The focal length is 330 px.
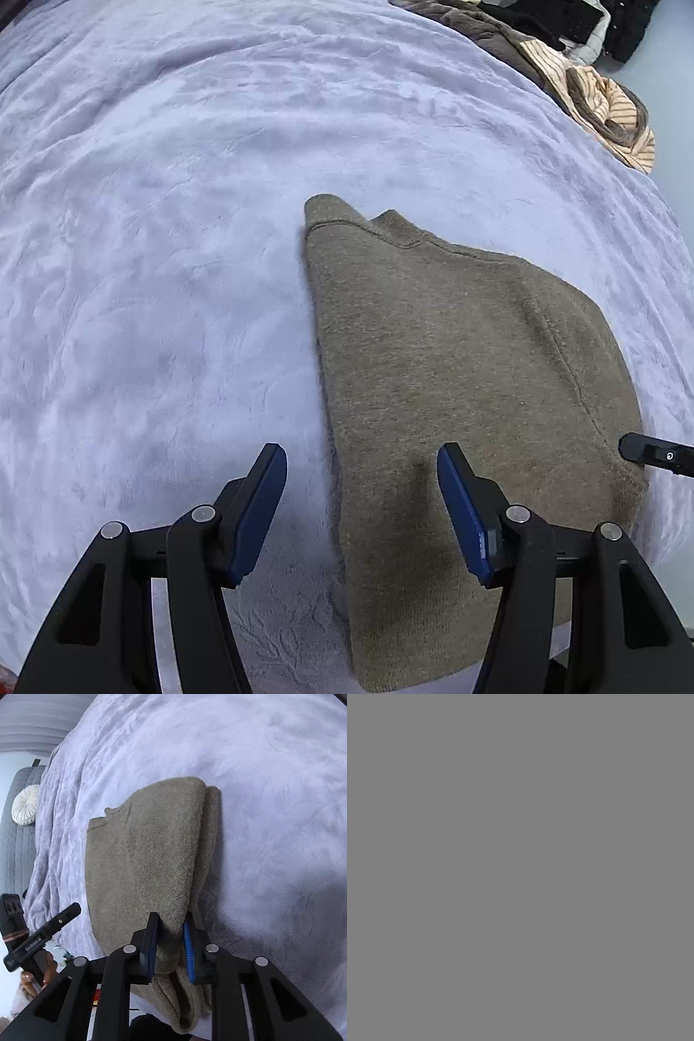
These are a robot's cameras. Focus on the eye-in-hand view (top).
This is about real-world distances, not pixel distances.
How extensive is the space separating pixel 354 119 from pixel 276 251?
0.18 metres

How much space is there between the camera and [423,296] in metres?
0.18

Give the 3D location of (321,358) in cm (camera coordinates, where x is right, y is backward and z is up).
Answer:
(-1.6, -20.4, -0.7)

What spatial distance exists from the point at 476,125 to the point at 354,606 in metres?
0.46

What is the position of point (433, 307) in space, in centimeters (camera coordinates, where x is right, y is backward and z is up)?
(4.8, -18.0, 2.2)

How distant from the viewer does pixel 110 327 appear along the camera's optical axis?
6.94 inches

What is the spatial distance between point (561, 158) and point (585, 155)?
126mm

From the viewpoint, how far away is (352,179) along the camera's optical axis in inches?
10.02

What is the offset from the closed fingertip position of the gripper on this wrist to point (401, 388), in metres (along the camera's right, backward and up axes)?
(0.021, -0.028, 0.022)

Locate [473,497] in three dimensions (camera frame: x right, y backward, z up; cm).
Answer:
(3.6, -8.4, -4.3)

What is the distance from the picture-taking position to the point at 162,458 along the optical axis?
16.1 centimetres

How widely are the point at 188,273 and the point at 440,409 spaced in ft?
0.58

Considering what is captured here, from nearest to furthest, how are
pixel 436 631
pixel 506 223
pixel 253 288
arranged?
pixel 436 631, pixel 253 288, pixel 506 223

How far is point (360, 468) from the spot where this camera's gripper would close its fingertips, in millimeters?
24

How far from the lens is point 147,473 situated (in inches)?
6.14

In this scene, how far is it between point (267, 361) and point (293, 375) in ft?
0.06

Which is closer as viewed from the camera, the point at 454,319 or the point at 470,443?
the point at 470,443

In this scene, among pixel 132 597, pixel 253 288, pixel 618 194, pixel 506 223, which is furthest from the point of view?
pixel 618 194

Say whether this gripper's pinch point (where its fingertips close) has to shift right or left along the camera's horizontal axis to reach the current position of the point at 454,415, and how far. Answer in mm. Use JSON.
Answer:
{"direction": "right", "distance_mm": 47}

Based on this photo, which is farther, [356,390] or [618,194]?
[618,194]

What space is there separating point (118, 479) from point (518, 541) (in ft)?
0.66

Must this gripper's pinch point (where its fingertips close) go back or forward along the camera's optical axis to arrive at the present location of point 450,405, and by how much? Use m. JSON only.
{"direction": "forward", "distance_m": 0.028}

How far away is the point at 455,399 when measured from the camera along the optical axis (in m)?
0.16

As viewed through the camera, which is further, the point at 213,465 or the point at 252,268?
the point at 252,268

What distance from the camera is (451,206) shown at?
0.27 m

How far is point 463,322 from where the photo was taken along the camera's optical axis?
0.18 m

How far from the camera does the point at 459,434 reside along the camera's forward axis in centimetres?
15.1
